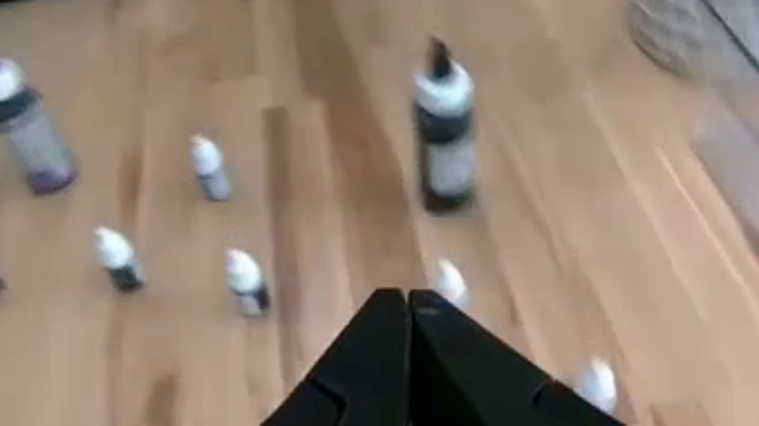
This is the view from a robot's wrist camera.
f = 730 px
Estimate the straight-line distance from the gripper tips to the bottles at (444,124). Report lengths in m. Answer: 0.293
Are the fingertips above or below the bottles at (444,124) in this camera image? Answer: below
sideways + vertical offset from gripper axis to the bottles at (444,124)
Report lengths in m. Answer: 0.047 to the right, 0.047 down
